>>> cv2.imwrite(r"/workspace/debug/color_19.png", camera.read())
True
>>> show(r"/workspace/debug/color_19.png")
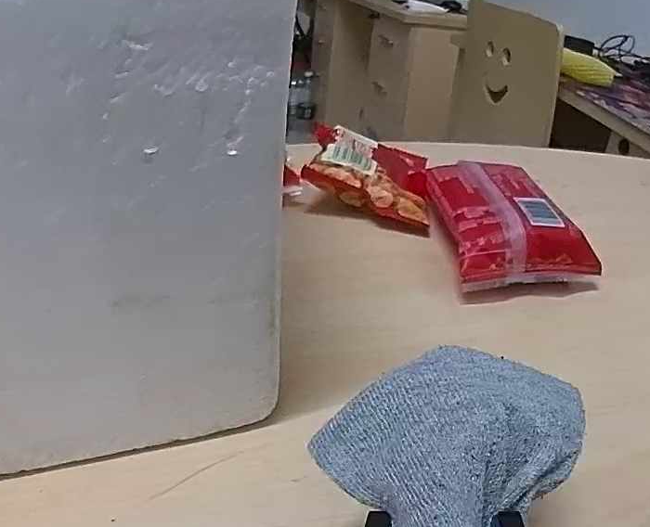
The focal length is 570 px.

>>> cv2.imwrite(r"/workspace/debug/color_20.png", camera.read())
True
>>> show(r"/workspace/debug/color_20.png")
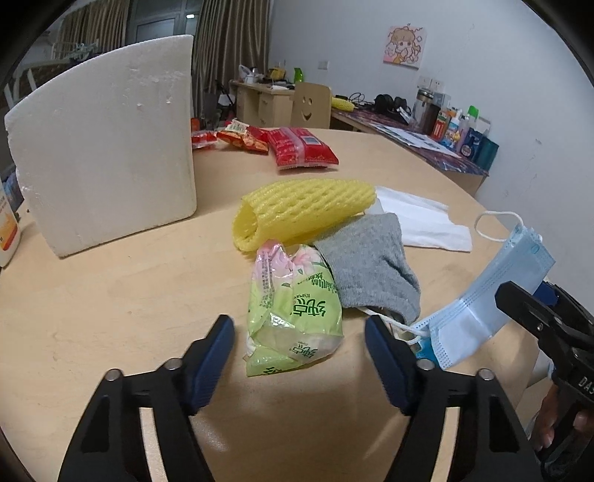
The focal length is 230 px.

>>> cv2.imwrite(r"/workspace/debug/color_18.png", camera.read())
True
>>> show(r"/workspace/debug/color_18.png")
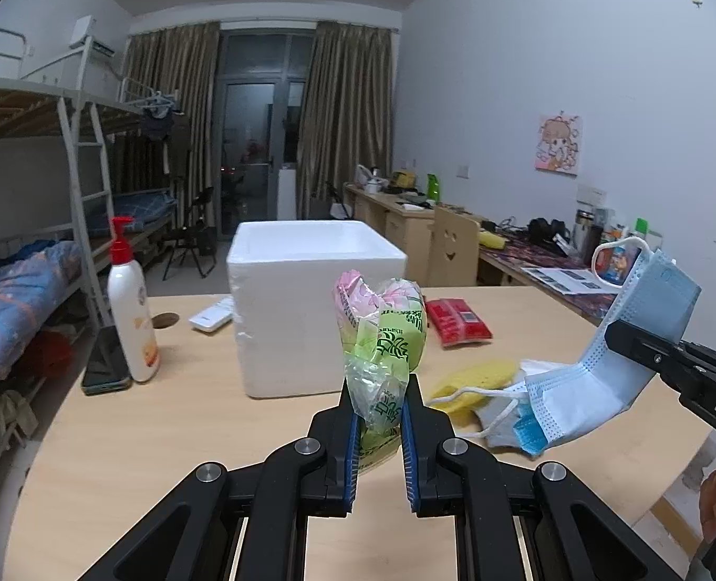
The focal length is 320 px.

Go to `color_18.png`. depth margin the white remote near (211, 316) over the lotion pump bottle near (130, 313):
16.6 cm
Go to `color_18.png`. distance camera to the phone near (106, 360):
33.5 cm
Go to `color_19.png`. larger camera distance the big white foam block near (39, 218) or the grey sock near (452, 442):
The big white foam block
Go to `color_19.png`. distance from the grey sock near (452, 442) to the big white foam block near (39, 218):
11.9 cm
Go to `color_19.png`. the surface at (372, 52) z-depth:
180.3 cm
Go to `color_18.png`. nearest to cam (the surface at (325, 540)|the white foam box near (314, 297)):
The surface at (325, 540)
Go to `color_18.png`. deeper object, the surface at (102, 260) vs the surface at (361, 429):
The surface at (102, 260)
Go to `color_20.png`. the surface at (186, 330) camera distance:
12.1 cm
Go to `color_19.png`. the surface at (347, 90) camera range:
240.2 cm
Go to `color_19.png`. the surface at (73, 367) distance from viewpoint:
16.8 cm
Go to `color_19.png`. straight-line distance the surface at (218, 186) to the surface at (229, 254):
2.2 cm
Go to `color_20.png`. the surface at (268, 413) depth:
9.6 cm
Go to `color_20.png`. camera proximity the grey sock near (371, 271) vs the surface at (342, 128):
The grey sock near (371, 271)
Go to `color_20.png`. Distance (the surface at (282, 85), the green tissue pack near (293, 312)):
232.4 cm
